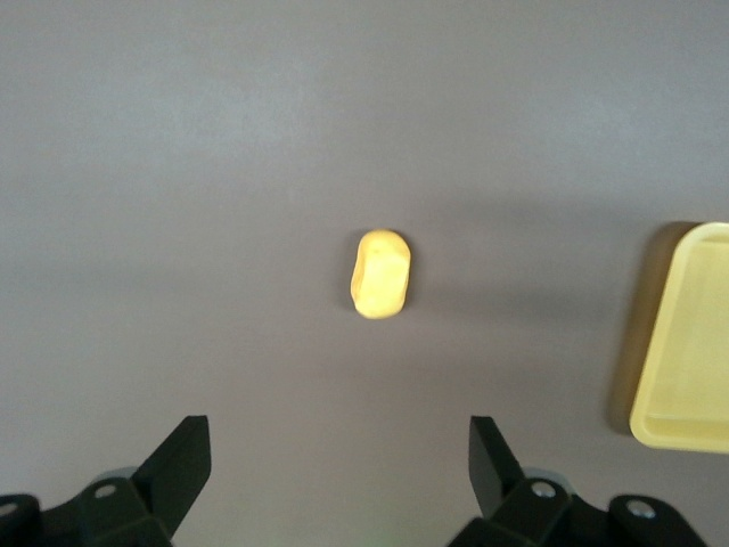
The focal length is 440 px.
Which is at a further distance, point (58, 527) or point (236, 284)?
point (236, 284)

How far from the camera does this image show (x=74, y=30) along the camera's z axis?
41.5 centimetres

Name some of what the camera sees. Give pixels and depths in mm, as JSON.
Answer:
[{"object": "potato", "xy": [383, 276], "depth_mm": 417}]

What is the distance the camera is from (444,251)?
0.456m

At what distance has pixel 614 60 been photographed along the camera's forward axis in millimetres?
403

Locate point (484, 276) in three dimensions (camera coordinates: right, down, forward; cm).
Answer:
(12.2, -0.2, 46.1)

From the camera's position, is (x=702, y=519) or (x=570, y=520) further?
(x=702, y=519)

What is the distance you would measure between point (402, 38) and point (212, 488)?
54.7 centimetres

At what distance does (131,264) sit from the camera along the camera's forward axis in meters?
0.470

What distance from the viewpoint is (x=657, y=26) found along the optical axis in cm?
39.5

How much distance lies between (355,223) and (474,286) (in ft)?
0.460

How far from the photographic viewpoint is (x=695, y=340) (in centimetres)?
46.5

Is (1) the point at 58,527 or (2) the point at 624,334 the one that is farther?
(2) the point at 624,334

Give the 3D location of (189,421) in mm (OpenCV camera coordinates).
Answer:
(-57, 46, 141)

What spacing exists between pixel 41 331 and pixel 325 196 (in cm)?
35.9

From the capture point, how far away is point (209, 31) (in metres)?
0.410

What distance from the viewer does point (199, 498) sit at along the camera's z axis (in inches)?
21.48

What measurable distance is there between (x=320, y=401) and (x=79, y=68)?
16.47 inches
